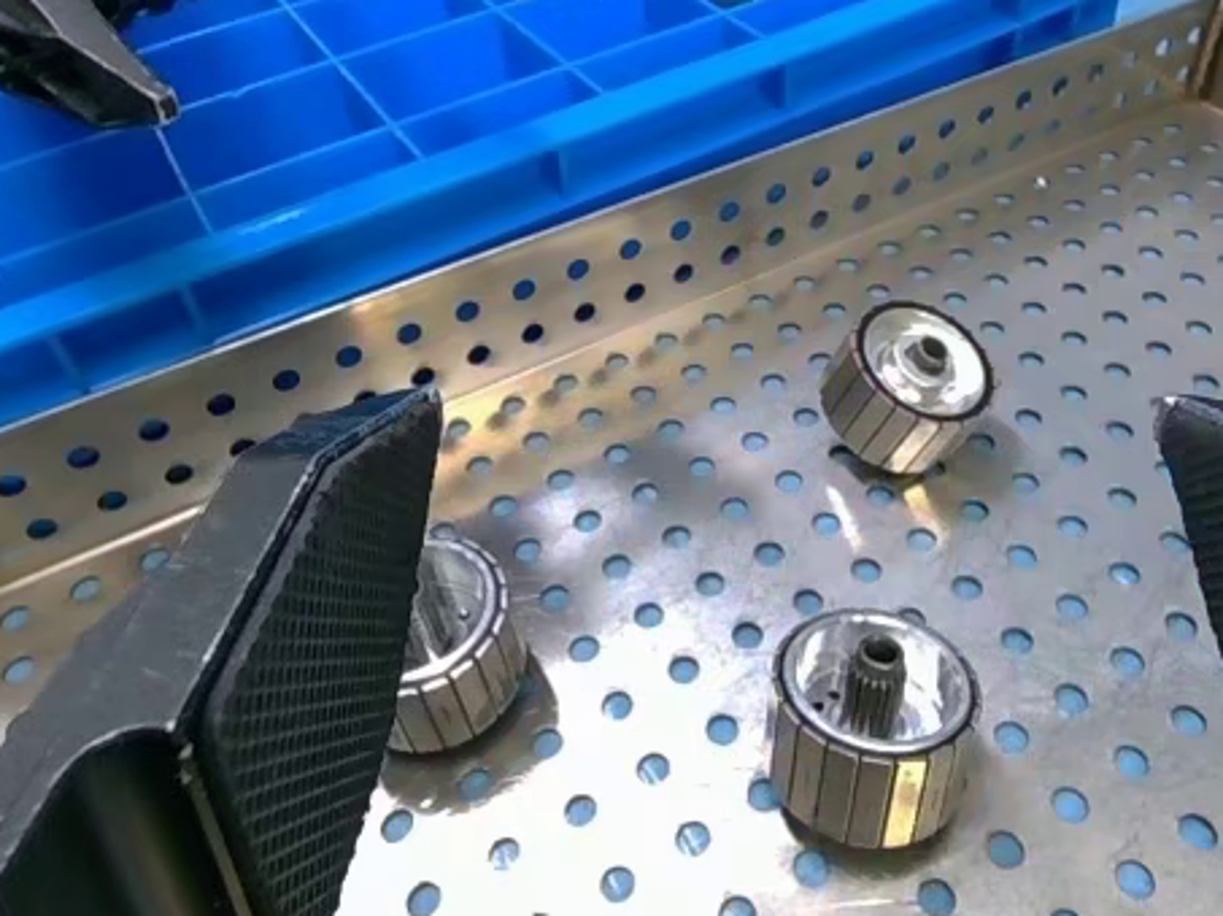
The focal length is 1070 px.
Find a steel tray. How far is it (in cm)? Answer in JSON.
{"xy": [1218, 195], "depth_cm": 32.7}
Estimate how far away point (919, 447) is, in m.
0.24
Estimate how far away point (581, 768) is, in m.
0.20
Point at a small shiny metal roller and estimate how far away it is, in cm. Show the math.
Pixel: (463, 674)
Edge pixels: (450, 746), (483, 552)
Size in pixels = √((483 − 450)² + (746 − 552)²) = 197 px
Real size ≈ 3.7 cm
Distance = focal length × real size / size in pixels = 1070 × 3.7 / 197 = 20.1 cm
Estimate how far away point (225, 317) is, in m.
0.24
